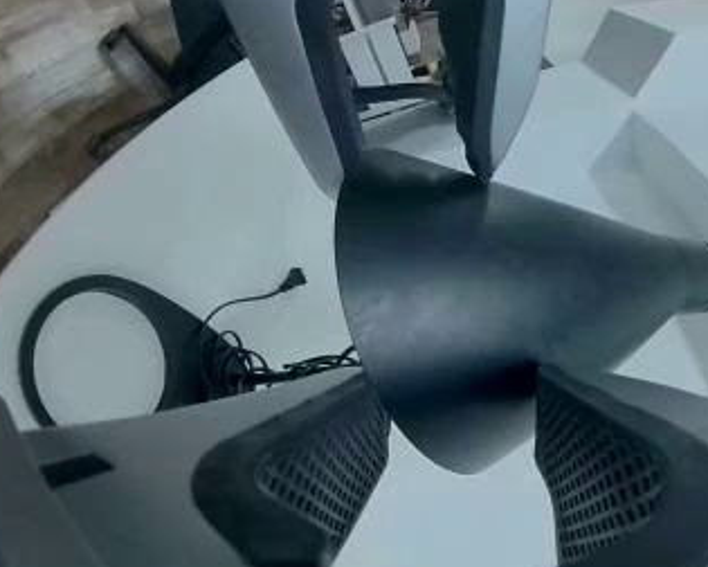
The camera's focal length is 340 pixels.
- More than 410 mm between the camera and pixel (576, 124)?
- Yes
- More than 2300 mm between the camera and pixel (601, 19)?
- No
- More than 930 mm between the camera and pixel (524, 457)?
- No
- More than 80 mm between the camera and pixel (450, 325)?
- Yes
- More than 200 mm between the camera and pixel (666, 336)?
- Yes
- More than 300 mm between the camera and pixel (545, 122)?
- Yes
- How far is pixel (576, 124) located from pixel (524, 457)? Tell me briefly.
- They're about 758 mm apart.
